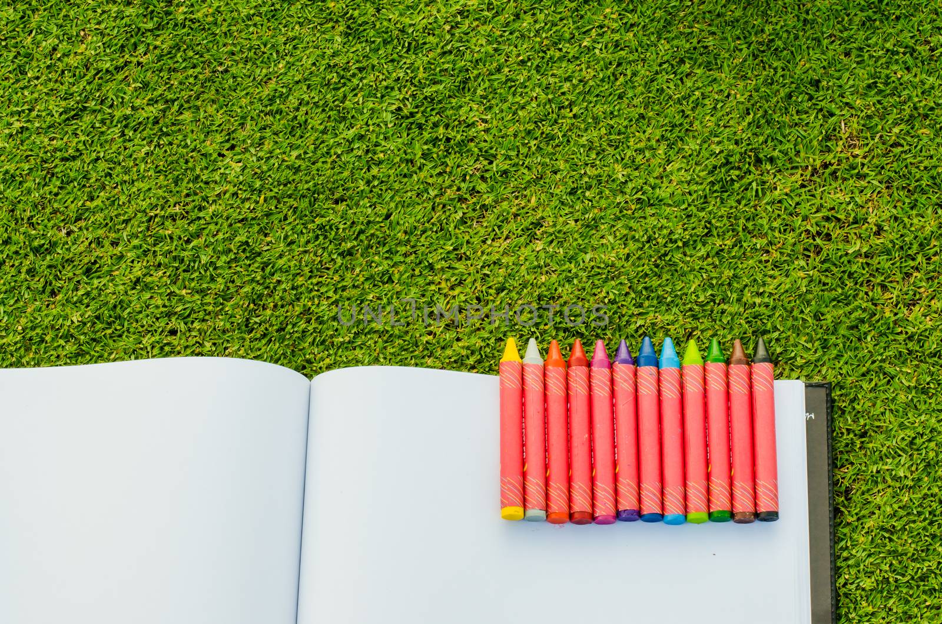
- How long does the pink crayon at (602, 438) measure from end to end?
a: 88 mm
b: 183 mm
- a: 88 mm
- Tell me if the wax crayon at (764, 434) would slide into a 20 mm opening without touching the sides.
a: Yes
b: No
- a: Yes
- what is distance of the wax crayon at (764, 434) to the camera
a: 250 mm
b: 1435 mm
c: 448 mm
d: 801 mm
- c: 448 mm
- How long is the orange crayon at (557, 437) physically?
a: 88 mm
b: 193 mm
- a: 88 mm
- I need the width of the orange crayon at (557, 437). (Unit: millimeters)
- 10 mm.
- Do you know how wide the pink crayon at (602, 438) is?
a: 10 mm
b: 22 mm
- a: 10 mm
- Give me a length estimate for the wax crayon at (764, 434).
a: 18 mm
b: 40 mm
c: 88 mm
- c: 88 mm
